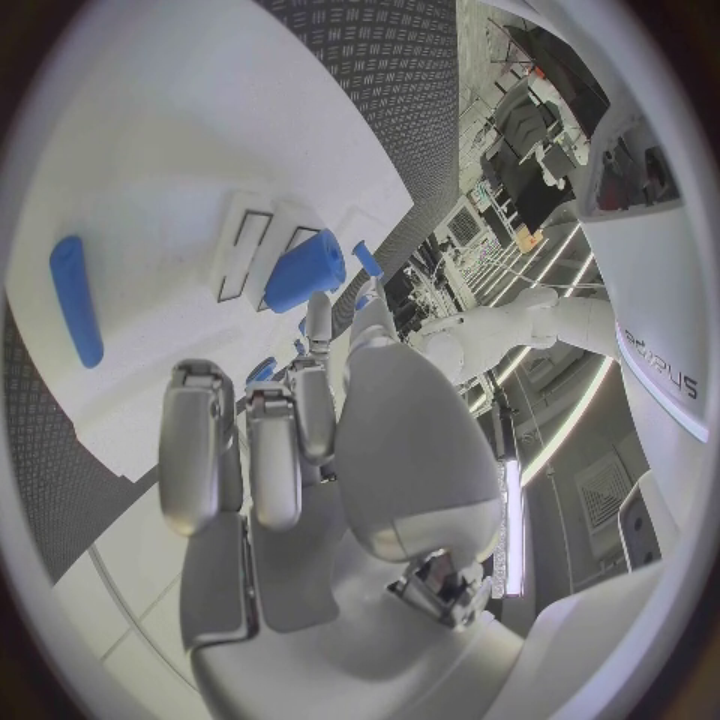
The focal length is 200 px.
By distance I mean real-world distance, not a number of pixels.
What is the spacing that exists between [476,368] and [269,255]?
1.250ft

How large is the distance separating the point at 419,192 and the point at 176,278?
0.31 meters

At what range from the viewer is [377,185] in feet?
0.54

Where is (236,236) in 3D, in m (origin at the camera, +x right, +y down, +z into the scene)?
(-0.059, -0.050, 0.086)

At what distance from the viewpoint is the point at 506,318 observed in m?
0.36

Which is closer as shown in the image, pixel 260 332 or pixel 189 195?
pixel 189 195

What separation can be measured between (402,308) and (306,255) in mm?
1773

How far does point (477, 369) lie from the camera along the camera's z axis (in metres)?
0.35

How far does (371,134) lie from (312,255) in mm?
85

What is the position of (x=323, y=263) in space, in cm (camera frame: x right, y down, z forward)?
(-1.9, -4.9, 12.2)

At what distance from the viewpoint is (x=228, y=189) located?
73mm

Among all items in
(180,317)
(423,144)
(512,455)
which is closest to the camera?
(180,317)

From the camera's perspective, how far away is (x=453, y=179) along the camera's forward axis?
30.0 cm

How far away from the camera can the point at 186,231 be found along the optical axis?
0.07 meters

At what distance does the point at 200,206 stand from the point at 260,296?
0.07 m

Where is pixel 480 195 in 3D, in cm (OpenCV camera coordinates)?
(163.4, -166.9, 194.6)

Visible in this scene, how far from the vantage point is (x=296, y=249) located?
12.4cm

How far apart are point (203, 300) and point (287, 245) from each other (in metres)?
0.06

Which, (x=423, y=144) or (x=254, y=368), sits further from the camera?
(x=254, y=368)

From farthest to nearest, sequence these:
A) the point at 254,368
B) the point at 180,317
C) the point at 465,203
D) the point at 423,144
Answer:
the point at 465,203, the point at 254,368, the point at 423,144, the point at 180,317

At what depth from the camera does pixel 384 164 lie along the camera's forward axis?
14.7 cm

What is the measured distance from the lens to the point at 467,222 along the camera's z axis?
1859 millimetres

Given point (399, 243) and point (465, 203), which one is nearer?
point (399, 243)
